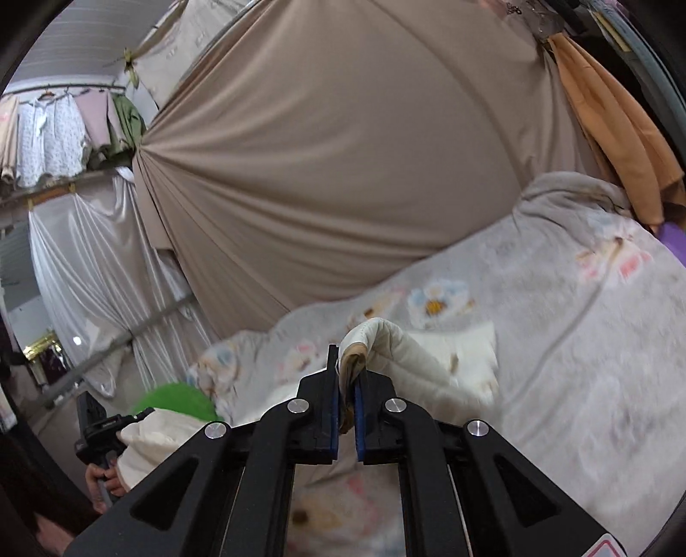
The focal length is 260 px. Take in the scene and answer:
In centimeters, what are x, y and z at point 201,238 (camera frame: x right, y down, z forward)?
(-60.9, -20.8, 99.5)

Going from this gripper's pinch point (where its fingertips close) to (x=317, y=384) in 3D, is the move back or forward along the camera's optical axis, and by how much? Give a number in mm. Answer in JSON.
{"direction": "back", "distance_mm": 42}

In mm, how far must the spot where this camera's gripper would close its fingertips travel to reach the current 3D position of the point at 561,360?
342

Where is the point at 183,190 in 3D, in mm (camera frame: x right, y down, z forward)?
(-674, -404, 900)

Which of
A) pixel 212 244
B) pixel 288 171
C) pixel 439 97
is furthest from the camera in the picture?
pixel 212 244

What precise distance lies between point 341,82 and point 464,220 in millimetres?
554

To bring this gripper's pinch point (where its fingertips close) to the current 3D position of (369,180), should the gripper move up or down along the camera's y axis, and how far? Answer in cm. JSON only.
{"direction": "up", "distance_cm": 34.7}

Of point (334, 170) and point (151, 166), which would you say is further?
point (151, 166)

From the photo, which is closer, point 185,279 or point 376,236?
point 376,236

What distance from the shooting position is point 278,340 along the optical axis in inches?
39.75

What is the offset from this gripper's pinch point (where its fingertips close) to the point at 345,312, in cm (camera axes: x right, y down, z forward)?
(0.2, 5.7, 81.0)

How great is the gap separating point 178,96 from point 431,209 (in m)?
1.076

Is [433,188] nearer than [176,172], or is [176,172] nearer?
[433,188]

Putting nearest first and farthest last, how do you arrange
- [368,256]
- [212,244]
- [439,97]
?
1. [439,97]
2. [368,256]
3. [212,244]

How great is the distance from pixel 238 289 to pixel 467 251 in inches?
36.14

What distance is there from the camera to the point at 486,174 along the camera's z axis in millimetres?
639

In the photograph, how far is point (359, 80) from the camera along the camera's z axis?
578mm

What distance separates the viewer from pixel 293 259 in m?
0.939

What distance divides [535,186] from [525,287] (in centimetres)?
30.8

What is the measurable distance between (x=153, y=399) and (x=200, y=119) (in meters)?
1.028

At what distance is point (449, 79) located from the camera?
0.521 meters

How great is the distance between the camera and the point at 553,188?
19.02 inches

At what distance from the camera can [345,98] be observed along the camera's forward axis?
2.014 feet

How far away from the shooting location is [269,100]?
653 millimetres

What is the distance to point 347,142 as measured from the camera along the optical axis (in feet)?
2.230

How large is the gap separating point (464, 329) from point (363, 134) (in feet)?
1.890

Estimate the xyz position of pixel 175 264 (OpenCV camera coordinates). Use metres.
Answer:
(-0.783, -0.105, 1.040)
